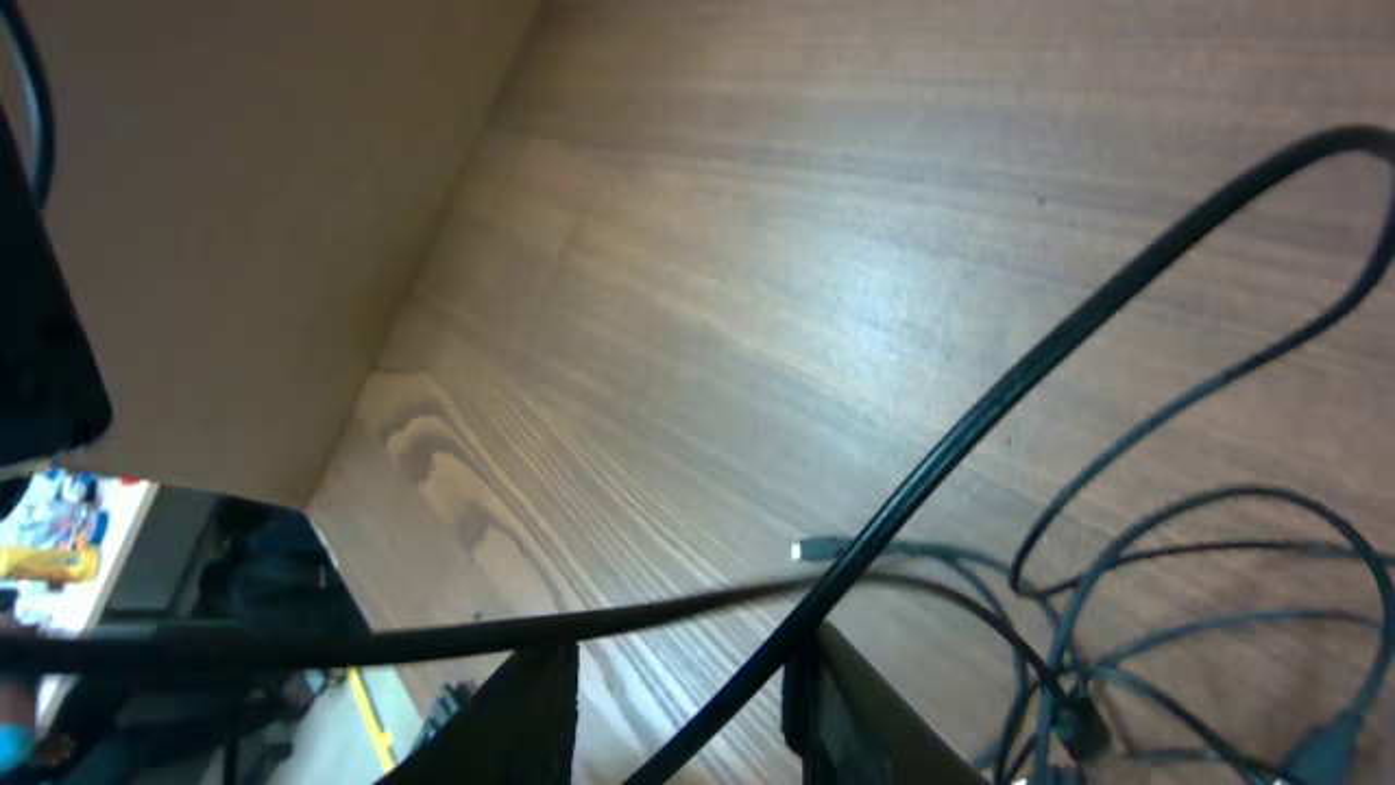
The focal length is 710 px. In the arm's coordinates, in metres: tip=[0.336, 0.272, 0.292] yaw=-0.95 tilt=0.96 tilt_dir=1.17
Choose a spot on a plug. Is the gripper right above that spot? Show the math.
Plug: at (1330, 749)
Where the gripper would land: (1086, 647)
Gap right in the image ≈ 0.077 m
Gap up in the image ≈ -0.035 m
Image right, in the arm's axes = (cos(yaw), sin(yaw)) = (cos(-0.95), sin(-0.95)) = (0.582, -0.813)
Image up, in the arm's axes = (-sin(yaw), cos(yaw)) = (0.813, 0.582)
Move = gap right × image right + gap up × image up = 0.077 × (0.582, -0.813) + (-0.035) × (0.813, 0.582) = (0.016, -0.083) m
New position = tip + move = (0.336, 0.272) + (0.016, -0.083) = (0.352, 0.189) m
Distance to move = √(0.016² + (-0.083)²) = 0.085 m
Lined up (within 0.02 m)? 0.085 ≥ 0.02, so no
